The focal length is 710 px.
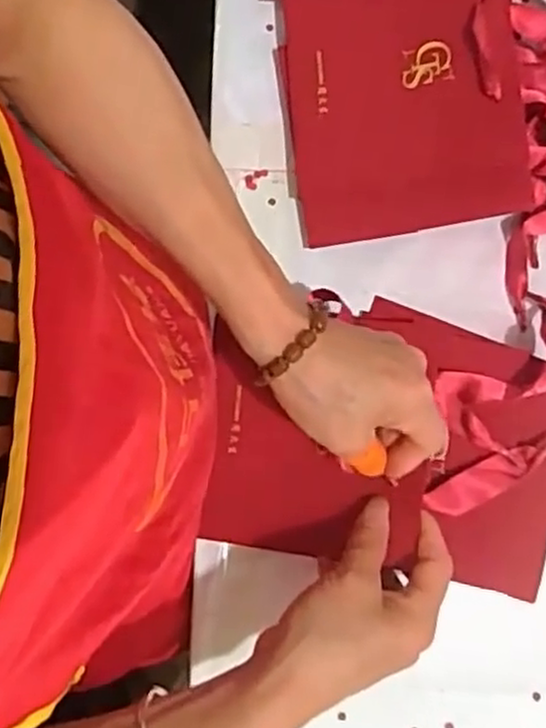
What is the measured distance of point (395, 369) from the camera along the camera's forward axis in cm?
34.9

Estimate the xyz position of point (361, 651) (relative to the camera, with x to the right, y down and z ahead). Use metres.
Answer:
(0.041, 0.134, 0.347)

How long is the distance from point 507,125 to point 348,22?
12.4cm

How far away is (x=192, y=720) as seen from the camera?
0.33m

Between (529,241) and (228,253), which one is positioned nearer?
(228,253)

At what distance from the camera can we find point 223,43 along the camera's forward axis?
47.2 centimetres

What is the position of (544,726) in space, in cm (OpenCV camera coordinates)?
(15.7, 20.8, 43.3)

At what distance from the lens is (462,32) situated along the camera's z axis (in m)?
0.42

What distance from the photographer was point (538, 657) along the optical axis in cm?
43.8

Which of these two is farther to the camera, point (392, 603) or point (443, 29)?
point (443, 29)

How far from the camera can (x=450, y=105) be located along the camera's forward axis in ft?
1.38

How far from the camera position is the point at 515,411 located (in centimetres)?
41.5

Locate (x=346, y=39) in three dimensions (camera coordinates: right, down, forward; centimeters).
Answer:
(4.8, -21.0, 44.4)

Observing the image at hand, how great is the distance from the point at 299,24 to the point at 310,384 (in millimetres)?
260

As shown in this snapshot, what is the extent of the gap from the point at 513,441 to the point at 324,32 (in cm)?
28.3

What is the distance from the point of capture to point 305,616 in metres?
0.35

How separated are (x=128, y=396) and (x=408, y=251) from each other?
250mm

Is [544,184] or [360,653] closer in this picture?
[360,653]

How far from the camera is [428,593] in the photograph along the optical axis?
0.37 meters

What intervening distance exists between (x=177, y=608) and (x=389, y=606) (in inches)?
5.82

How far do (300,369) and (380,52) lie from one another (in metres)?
0.23
